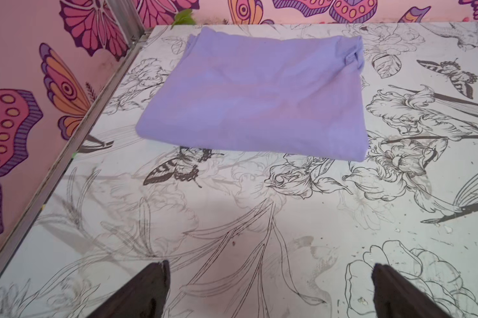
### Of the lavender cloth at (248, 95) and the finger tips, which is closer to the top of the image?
the lavender cloth at (248, 95)

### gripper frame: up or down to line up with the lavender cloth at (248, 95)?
up

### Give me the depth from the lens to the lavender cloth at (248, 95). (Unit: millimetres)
285

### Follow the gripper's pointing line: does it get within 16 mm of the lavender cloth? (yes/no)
no

